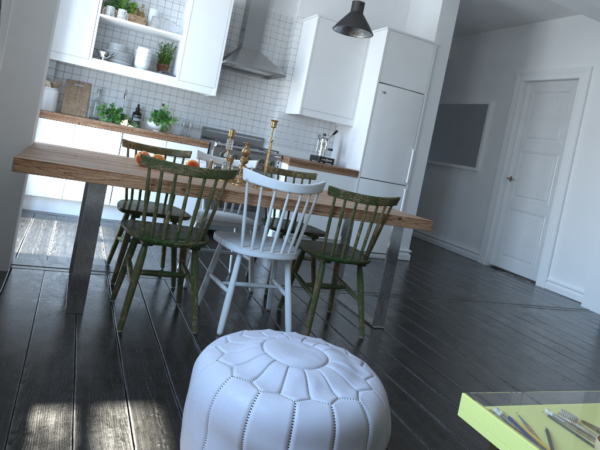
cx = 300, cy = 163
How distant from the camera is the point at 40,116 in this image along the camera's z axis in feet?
14.4

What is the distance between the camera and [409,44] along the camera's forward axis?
5.36m

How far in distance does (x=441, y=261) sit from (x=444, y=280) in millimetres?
1180

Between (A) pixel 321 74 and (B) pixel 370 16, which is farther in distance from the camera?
(B) pixel 370 16

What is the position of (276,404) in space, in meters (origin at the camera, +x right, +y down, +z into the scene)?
(-0.06, 0.61, 1.30)

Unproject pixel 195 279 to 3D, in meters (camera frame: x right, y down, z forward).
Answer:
(-0.51, 0.57, 2.54)

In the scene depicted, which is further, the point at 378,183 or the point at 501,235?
the point at 501,235

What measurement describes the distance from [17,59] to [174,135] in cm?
221

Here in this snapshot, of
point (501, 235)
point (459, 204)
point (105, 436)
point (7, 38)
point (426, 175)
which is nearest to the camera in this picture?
point (105, 436)

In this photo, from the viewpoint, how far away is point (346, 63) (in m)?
5.46

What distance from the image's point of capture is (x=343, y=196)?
2737mm

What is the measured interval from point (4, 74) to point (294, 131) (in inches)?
131

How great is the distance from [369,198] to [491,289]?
9.52ft

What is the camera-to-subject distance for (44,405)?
1.69 meters

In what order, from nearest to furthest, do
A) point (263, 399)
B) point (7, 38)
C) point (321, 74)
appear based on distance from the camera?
point (263, 399)
point (7, 38)
point (321, 74)

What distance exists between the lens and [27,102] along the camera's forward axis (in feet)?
9.25

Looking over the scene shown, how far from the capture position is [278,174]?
3.84 m

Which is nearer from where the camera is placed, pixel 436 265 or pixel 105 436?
pixel 105 436

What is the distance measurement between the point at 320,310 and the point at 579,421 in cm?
543

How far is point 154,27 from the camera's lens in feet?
15.9

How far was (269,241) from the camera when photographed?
2.91 meters

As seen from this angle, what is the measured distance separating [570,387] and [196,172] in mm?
2317

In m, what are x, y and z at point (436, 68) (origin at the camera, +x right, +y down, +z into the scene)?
(1.48, -1.04, 5.61)
